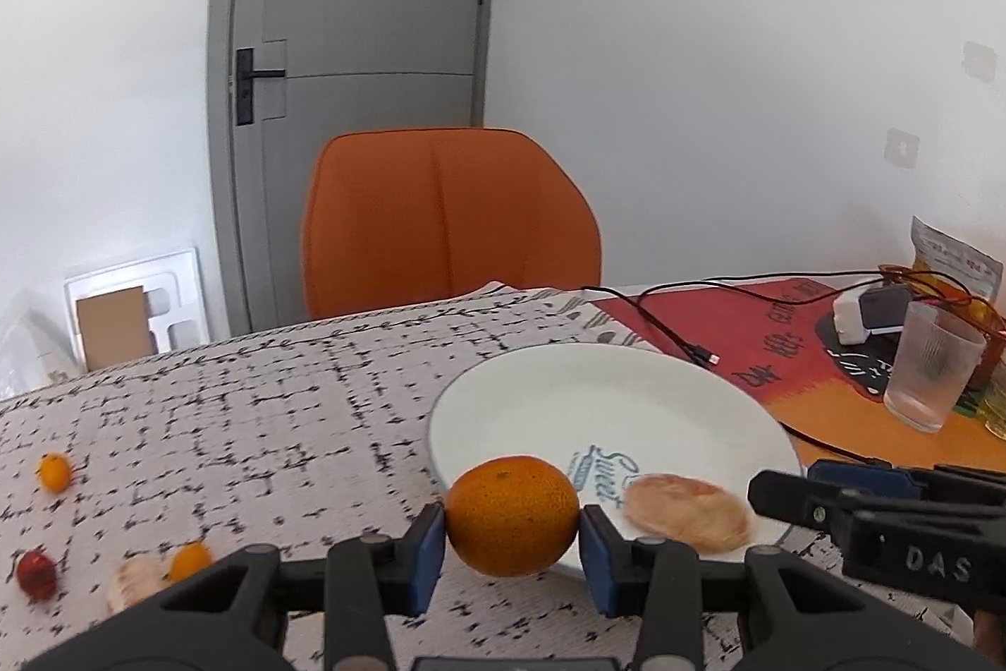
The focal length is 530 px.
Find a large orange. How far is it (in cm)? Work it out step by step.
Position in the image: (514, 508)
Edge pixels: (506, 457), (519, 575)
Size in the image = √((519 - 506)² + (575 - 457)²) = 119 px
Physical size ≈ 3.4 cm
Distance from the camera = focal length × physical size / size in the image = 530 × 3.4 / 119 = 15.1 cm
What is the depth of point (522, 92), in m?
1.376
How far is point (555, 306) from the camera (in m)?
0.514
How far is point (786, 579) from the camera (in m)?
0.084
